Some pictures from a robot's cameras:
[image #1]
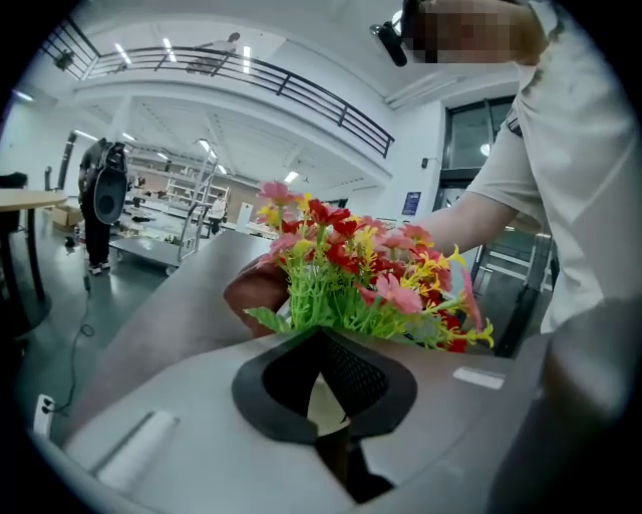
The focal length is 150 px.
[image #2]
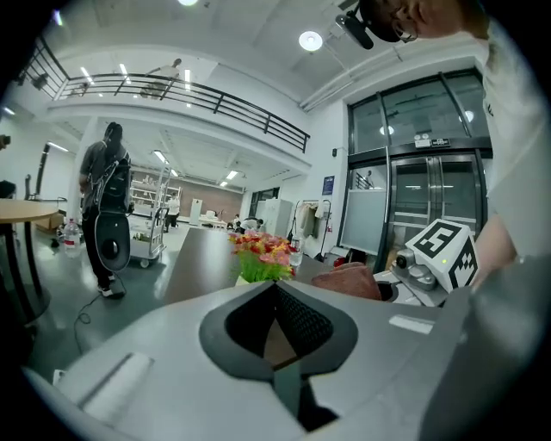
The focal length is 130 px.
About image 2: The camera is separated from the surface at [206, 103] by 7.2 ft.
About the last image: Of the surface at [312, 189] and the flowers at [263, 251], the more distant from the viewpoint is the surface at [312, 189].
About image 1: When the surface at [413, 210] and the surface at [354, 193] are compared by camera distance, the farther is the surface at [354, 193].
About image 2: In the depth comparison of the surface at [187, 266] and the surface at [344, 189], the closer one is the surface at [187, 266].
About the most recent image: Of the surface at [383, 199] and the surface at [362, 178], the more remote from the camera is the surface at [362, 178].
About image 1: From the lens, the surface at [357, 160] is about 8.6 ft away.
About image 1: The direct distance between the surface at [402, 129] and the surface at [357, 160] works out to 5.8 ft.
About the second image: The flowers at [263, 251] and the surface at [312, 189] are 10.8 ft apart.
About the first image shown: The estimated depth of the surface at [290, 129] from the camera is 6.7 ft.
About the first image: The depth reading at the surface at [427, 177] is 7.2 ft.
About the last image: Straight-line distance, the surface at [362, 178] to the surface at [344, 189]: 1.6 ft.
